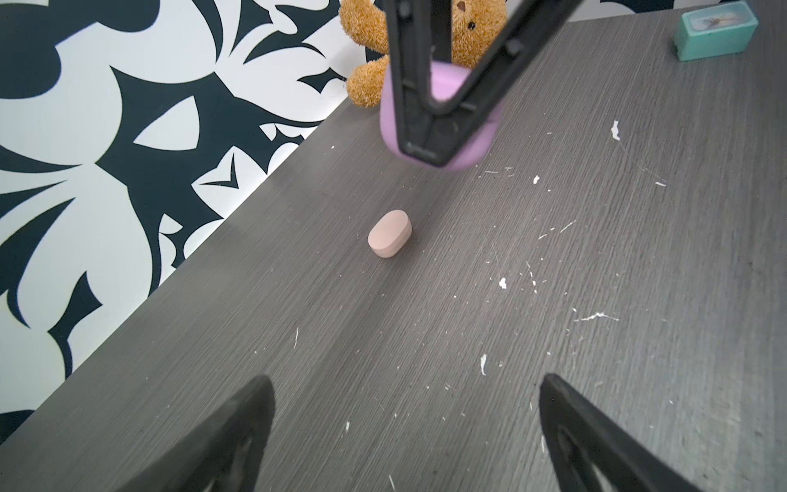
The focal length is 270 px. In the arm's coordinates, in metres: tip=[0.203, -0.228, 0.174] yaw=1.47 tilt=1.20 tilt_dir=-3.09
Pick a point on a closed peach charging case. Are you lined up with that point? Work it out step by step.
Closed peach charging case: pixel (390, 232)
Spot straight below the gripper: (476, 445)
Gap right in the picture ≈ -0.063 m
Gap up in the picture ≈ 0.200 m
Picture right, in the arm's axes = (cos(yaw), sin(yaw)) = (cos(1.47), sin(1.47)) = (0.101, 0.995)
Picture up, in the arm's axes = (-sin(yaw), cos(yaw)) = (-0.995, 0.101)
Move = gap right * picture right + gap up * picture up = -0.063 * (0.101, 0.995) + 0.200 * (-0.995, 0.101) = (-0.205, -0.042) m
New position = tip + move = (0.203, -0.228) + (-0.205, -0.042) = (-0.002, -0.270) m
Length of the move = sqrt((-0.205)^2 + (-0.042)^2) = 0.209 m
Lined up (within 0.02 m)? 0.209 >= 0.02, so no
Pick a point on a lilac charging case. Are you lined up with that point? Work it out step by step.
Lilac charging case: pixel (390, 137)
Spot straight below the gripper: (476, 445)
Gap right in the picture ≈ 0.017 m (measured in the arm's xy plane; from this camera angle, the point appears left of the landing spot)
Gap up in the picture ≈ 0.057 m
Picture right, in the arm's axes = (cos(yaw), sin(yaw)) = (cos(1.47), sin(1.47)) = (0.101, 0.995)
Picture up, in the arm's axes = (-sin(yaw), cos(yaw)) = (-0.995, 0.101)
Move = gap right * picture right + gap up * picture up = 0.017 * (0.101, 0.995) + 0.057 * (-0.995, 0.101) = (-0.055, 0.023) m
New position = tip + move = (0.203, -0.228) + (-0.055, 0.023) = (0.148, -0.205) m
Length of the move = sqrt((-0.055)^2 + 0.023^2) = 0.060 m
Lined up (within 0.02 m)? 0.060 >= 0.02, so no
